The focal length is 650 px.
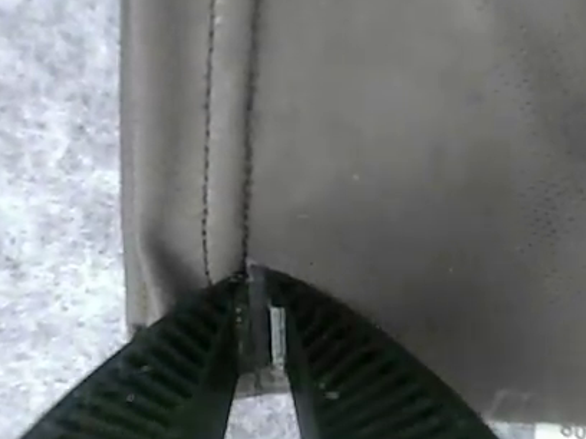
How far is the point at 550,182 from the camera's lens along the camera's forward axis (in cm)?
11.2

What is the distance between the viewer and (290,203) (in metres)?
0.11

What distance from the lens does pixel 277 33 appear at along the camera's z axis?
10.3 centimetres

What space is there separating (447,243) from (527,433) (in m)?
0.04

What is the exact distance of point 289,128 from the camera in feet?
0.36

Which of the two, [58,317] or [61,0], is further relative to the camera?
[58,317]

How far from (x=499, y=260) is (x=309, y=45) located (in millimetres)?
51

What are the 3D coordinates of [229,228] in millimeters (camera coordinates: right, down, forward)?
(-11, 2, 114)

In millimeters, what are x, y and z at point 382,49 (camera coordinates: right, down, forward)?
(15, -28, 104)

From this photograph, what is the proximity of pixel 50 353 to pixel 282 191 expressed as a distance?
0.188 feet

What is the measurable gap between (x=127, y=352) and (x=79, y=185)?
0.108 feet

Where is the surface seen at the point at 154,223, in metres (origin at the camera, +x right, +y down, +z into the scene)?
(-0.024, 0.001, 0.113)

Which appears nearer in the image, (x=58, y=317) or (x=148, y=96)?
(x=148, y=96)

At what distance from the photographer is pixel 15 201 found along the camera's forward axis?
11.7cm

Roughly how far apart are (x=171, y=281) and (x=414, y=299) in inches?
1.74

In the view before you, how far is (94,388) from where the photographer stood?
0.307 feet

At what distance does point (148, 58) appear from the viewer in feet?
0.34

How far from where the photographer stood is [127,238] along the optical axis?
118 mm

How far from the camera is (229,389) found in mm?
110

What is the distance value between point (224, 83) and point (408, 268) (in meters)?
0.05
